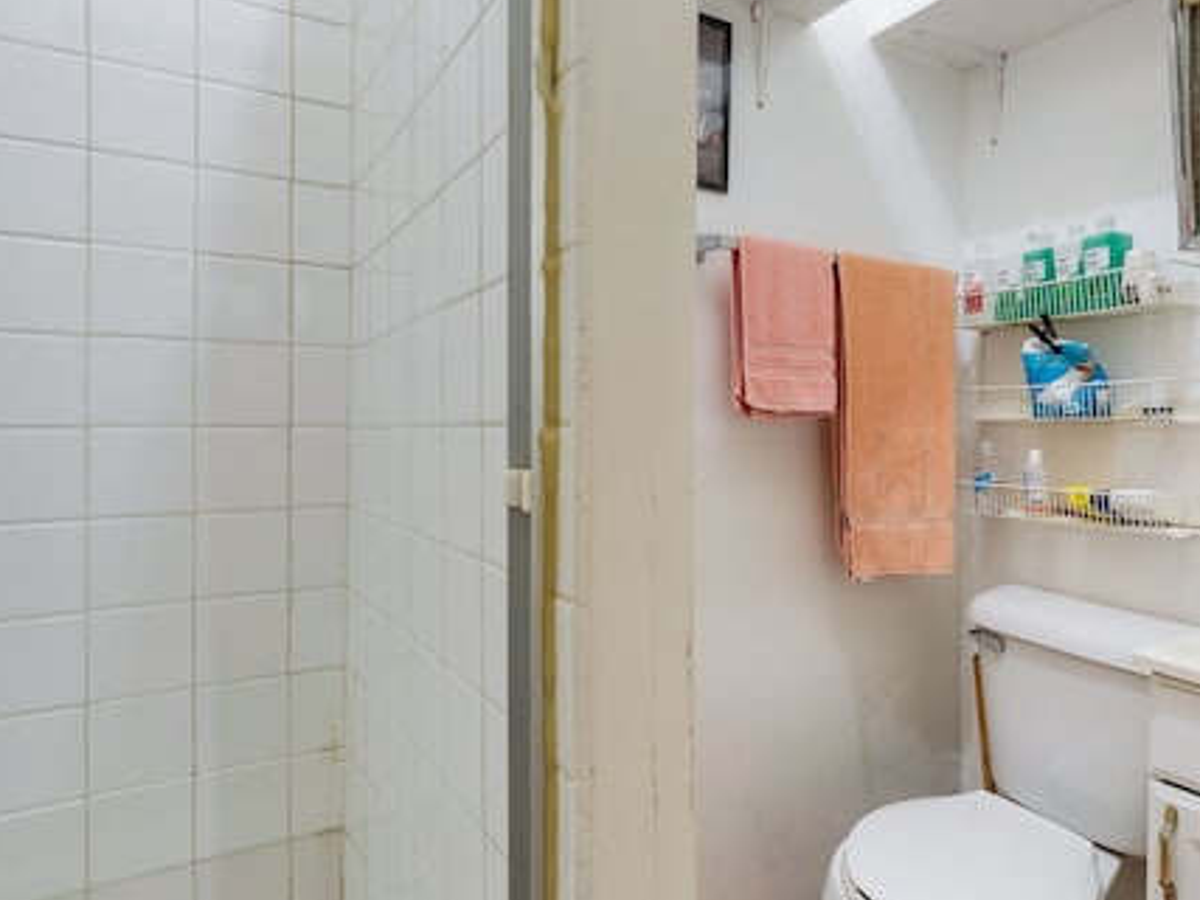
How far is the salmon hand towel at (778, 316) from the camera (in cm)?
149.1
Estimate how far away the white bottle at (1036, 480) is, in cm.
163.5
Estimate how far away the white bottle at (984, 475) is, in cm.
174.3
